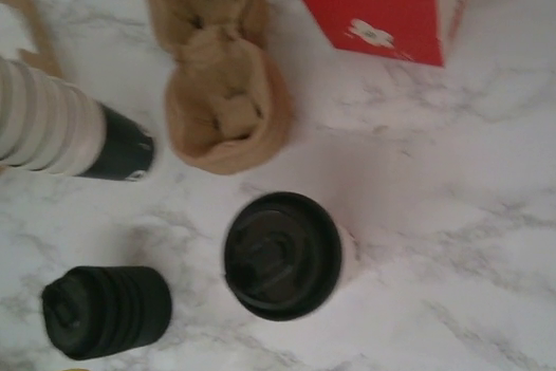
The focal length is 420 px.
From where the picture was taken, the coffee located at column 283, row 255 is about 27.0 centimetres away.
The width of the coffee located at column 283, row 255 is 8.1 centimetres.
